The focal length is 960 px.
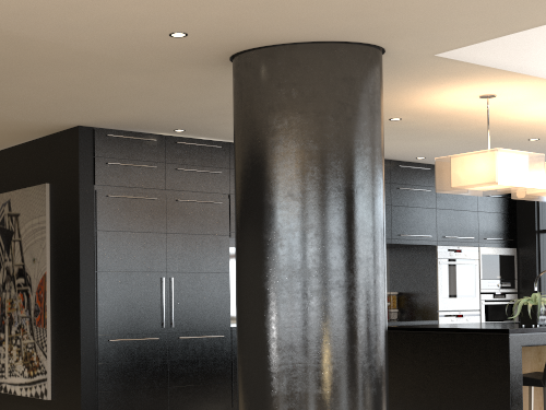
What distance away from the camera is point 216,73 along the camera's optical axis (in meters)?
6.30

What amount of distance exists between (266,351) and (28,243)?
3654 millimetres

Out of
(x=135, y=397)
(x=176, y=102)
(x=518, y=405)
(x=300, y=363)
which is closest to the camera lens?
(x=300, y=363)

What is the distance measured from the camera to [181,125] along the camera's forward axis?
806 centimetres

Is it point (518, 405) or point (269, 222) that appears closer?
point (269, 222)

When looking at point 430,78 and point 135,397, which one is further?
point 135,397

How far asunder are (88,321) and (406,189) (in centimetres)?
410

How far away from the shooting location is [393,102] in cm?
740

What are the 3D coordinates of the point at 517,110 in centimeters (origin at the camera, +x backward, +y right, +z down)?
(-790, 191, -73)

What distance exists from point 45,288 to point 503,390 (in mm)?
3947

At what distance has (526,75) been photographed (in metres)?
6.68

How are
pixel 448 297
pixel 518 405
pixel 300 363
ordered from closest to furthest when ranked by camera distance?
pixel 300 363, pixel 518 405, pixel 448 297

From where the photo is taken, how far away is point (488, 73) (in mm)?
6576

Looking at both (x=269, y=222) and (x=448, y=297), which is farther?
(x=448, y=297)

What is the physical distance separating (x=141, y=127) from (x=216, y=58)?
2330 millimetres

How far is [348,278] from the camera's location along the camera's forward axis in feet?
18.1

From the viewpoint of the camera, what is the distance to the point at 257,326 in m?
5.56

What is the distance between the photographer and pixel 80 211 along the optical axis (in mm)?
7841

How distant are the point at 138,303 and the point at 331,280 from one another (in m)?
3.03

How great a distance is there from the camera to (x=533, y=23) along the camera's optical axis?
17.8 feet

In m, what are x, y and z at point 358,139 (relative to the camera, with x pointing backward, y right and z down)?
(-5.63, 0.48, -0.37)

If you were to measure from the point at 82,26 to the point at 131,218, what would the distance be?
319 centimetres

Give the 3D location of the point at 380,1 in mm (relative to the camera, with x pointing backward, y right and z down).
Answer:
(-4928, 523, -998)
